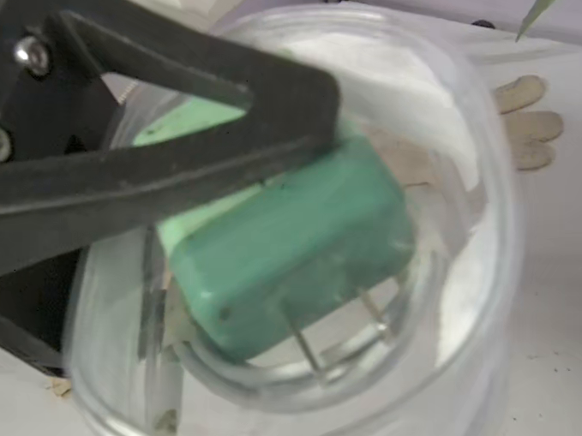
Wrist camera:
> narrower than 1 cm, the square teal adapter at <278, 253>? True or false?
false
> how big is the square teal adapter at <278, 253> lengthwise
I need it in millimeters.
40 mm
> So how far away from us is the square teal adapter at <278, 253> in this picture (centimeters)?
9.7 cm
